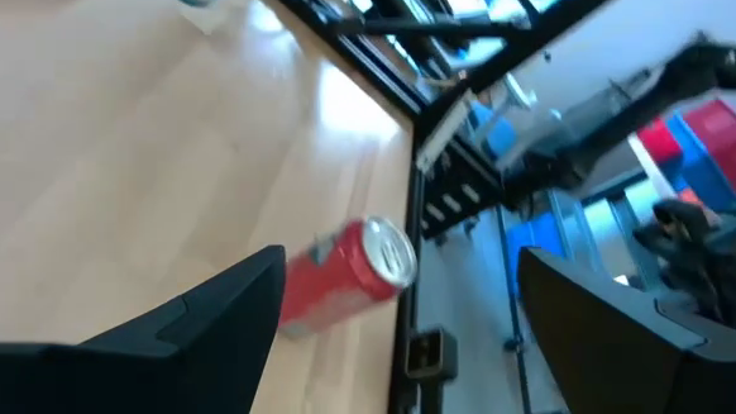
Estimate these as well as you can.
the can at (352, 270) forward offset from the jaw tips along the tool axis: 14.9cm
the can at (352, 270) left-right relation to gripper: left
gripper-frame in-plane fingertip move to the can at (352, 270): left 1.8cm, then down 9.2cm
